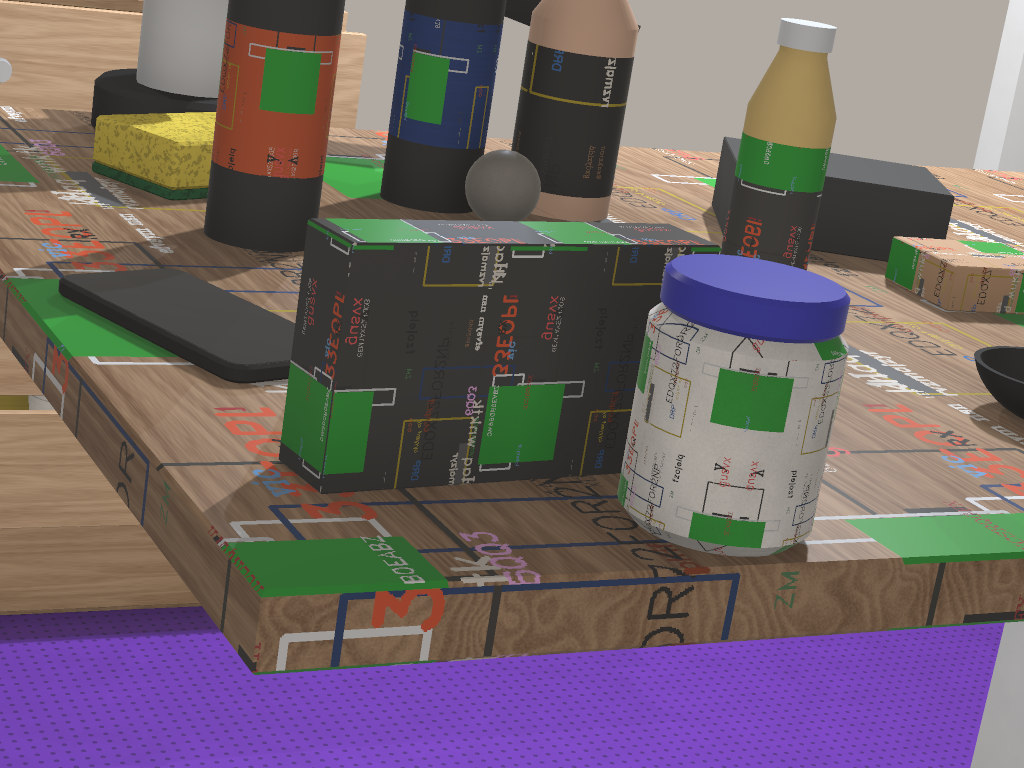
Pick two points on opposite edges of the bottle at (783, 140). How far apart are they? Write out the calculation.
Physical size ≈ 4.7 cm
Opposite edges: (742, 133), (829, 149)
Size in the image = sqrt((829 - 742)^2 + (149 - 133)^2) = 88 px
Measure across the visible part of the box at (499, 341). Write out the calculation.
Physical size ≈ 9.8 cm
Opposite edges: (498, 481), (501, 221)
Size in the image = sqrt((501 - 498)^2 + (481 - 221)^2) = 260 px
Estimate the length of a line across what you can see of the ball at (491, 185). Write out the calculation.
Physical size ≈ 4.4 cm
Opposite edges: (465, 185), (540, 185)
Size in the image = 540 - 465 = 75 px
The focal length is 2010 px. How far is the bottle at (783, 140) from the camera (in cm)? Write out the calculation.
Distance from the camera = focal length * physical size / size in the image = 2010 * 4.7 / 88 = 107.4 cm
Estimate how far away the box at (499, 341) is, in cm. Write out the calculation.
Distance from the camera = focal length * physical size / size in the image = 2010 * 9.8 / 260 = 75.8 cm
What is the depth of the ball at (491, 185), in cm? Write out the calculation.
Distance from the camera = focal length * physical size / size in the image = 2010 * 4.4 / 75 = 117.9 cm
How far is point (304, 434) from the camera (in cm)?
72.9
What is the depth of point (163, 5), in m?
1.262
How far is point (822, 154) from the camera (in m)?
1.073
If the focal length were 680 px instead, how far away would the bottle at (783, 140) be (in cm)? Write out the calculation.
Distance from the camera = focal length * physical size / size in the image = 680 * 4.7 / 88 = 36.3 cm
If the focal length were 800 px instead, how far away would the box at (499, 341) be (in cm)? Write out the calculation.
Distance from the camera = focal length * physical size / size in the image = 800 * 9.8 / 260 = 30.2 cm
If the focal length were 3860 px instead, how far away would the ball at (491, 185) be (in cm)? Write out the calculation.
Distance from the camera = focal length * physical size / size in the image = 3860 * 4.4 / 75 = 226.5 cm
